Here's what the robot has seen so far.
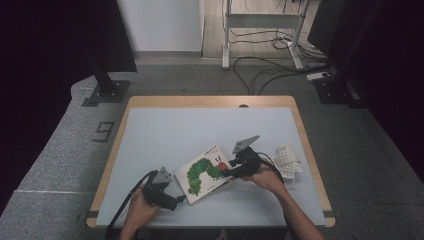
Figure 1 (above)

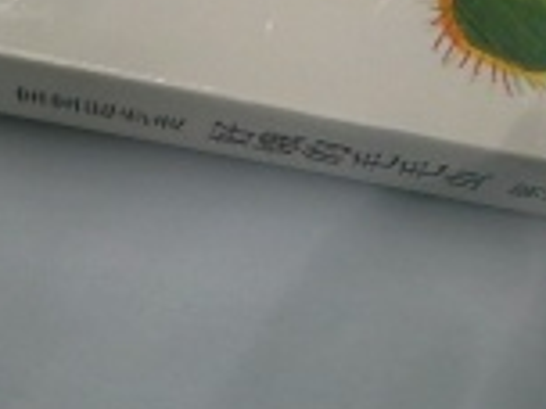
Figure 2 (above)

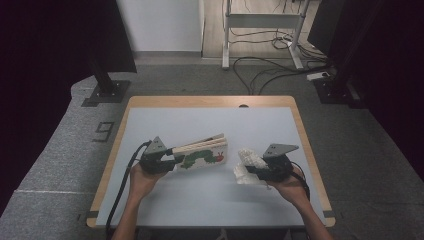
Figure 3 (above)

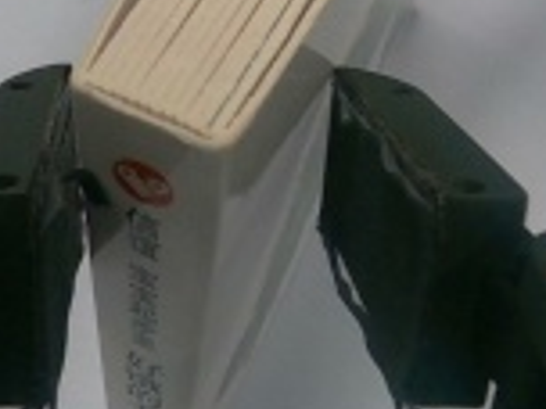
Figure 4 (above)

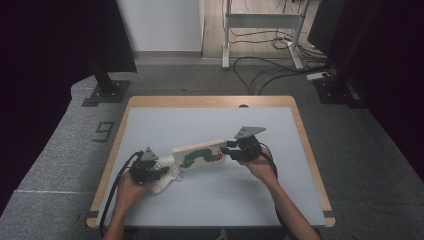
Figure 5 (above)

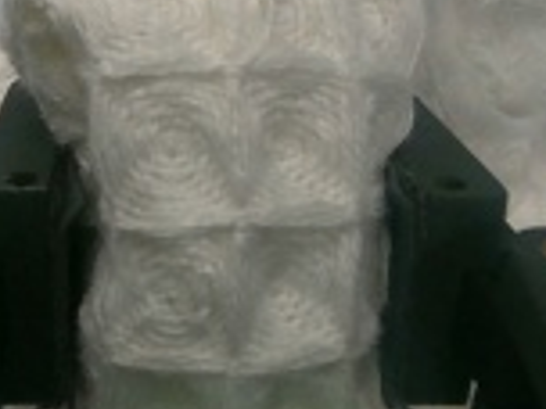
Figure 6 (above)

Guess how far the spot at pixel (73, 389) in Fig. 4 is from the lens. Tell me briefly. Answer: 183mm or so.
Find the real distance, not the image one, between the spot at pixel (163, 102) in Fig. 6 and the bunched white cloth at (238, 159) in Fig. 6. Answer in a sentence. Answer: The distance is about 9mm.
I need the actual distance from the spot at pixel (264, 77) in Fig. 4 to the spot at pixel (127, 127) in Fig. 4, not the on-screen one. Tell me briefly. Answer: Close to 17mm.
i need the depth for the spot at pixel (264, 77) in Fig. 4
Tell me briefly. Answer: Roughly 89mm.
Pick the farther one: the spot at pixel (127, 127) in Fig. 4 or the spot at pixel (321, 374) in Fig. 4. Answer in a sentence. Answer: The spot at pixel (321, 374) in Fig. 4 is the more distant one.
